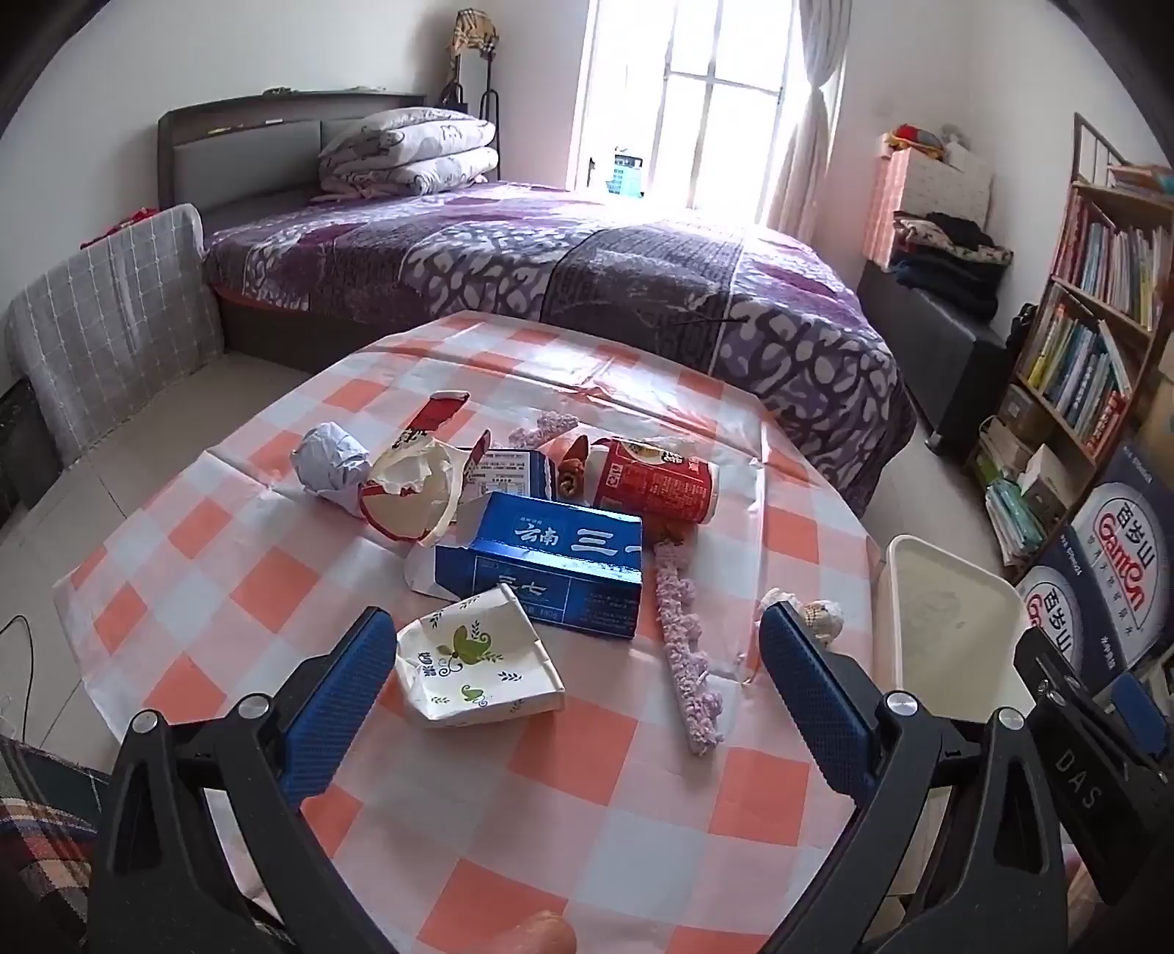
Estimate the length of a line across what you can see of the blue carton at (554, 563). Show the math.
Physical size ≈ 12.5 cm
Edges: (438, 542), (640, 580)
Apparent size = √((640 - 438)² + (580 - 542)²) = 206 px
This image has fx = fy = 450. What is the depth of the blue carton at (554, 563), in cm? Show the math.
Depth = focal length × physical size / apparent size = 450 × 12.5 / 206 = 27.3 cm
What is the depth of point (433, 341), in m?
0.526
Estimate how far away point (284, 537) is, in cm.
28.9
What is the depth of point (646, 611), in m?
0.285
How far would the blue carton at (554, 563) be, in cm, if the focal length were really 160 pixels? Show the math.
Depth = focal length × physical size / apparent size = 160 × 12.5 / 206 = 9.7 cm
